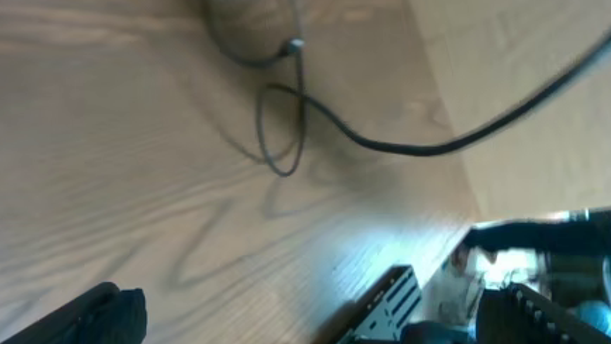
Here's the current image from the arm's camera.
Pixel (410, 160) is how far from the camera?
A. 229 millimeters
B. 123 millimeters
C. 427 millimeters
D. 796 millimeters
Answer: D
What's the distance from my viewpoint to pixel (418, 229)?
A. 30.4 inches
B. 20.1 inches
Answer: A
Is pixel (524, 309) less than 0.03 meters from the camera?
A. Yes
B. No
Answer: B
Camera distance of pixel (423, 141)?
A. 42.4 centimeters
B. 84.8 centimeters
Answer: B
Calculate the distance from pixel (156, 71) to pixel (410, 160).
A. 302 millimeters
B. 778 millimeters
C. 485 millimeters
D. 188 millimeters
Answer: C
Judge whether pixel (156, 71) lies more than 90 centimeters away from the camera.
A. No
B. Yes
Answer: A
